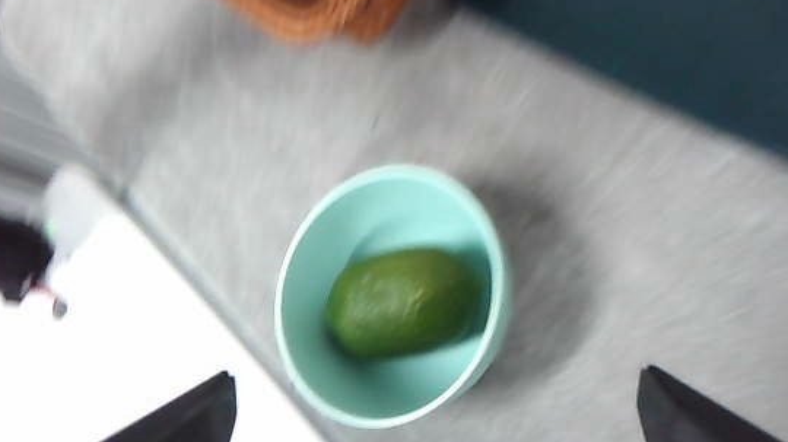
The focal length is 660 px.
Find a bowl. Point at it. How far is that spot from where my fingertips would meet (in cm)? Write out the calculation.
Where the fingertips would meet: pixel (443, 389), depth ≈ 12.3 cm
Bowl: pixel (391, 207), depth ≈ 34.1 cm
Ahead = object depth - fingertip depth = 34.1 - 12.3 = 21.8 cm
Right of the fingertips ≈ -2.5 cm
Down from the fingertips ≈ -4.2 cm
Total distance = √(ahead² + right² + down²) = √(21.8² + (-2.5)² + (-4.2)²) = 22.3 cm
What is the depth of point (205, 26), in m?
0.50
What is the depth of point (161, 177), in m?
0.48
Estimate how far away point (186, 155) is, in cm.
47.4
